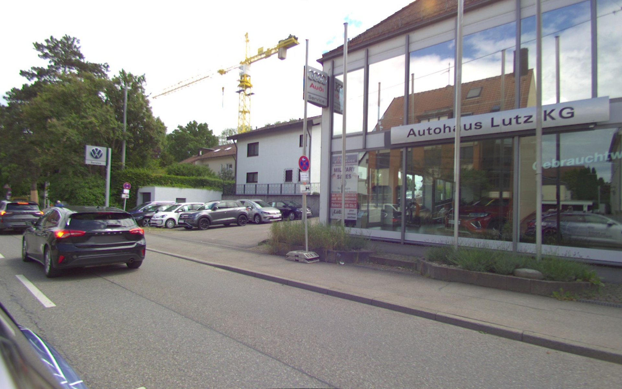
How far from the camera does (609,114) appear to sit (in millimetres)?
6678

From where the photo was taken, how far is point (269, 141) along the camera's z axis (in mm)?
30072

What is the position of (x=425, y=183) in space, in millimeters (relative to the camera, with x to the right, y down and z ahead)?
(7204, -589, 19566)

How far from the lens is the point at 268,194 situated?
30.0 meters

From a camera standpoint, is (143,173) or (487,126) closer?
(487,126)

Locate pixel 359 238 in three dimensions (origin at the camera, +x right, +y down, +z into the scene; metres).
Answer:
(1.40, 1.14, 8.49)

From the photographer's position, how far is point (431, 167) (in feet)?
51.6

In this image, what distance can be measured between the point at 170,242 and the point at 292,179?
16.3 m

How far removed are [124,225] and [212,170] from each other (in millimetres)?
38945

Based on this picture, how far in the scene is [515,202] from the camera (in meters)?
7.87

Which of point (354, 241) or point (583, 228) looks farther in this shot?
point (583, 228)

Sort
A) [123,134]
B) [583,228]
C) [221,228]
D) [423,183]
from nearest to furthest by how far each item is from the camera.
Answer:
[583,228] → [221,228] → [423,183] → [123,134]

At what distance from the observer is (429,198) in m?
19.4

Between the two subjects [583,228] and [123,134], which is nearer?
[583,228]

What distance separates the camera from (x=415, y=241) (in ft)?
31.3

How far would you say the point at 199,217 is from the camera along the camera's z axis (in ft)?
56.8

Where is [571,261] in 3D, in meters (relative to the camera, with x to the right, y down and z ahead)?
(4.52, 1.12, 5.50)

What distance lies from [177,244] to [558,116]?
466 inches

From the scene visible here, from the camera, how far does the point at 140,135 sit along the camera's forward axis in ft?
97.9

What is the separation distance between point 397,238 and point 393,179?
6.15 meters

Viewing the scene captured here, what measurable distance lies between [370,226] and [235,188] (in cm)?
2966

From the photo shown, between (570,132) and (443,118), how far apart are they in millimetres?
3655

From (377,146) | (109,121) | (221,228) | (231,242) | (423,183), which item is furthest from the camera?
(109,121)
